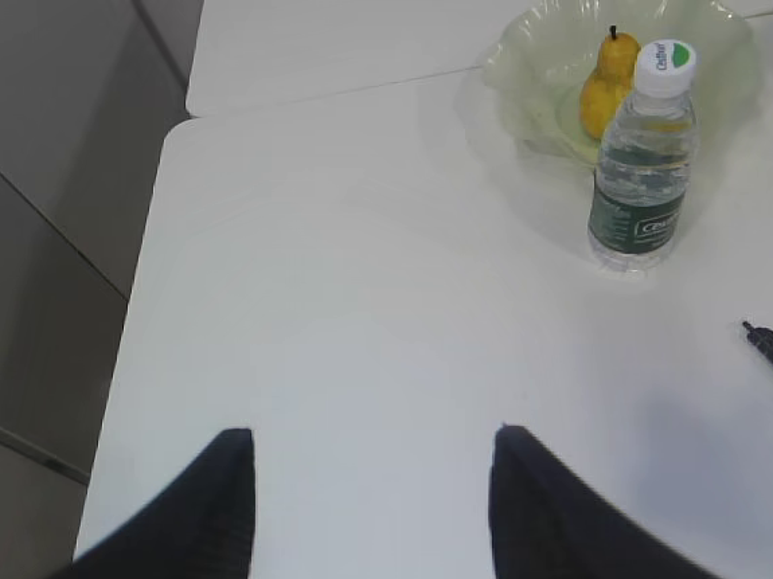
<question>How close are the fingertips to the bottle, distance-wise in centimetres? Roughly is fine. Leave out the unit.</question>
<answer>36</answer>
